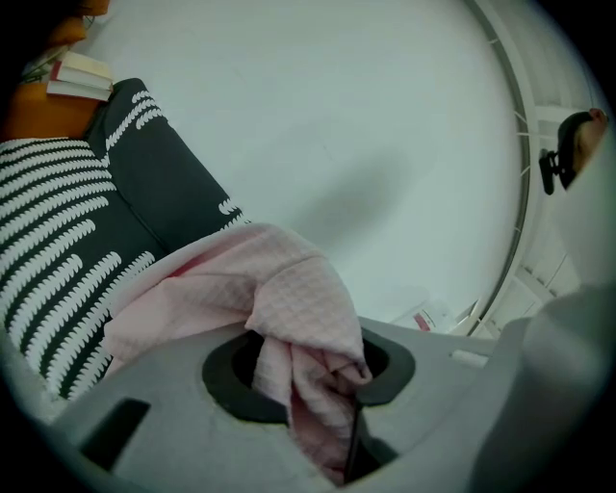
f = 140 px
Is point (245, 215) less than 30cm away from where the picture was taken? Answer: No
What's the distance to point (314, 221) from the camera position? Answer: About 54.8cm
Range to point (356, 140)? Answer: About 42.5cm
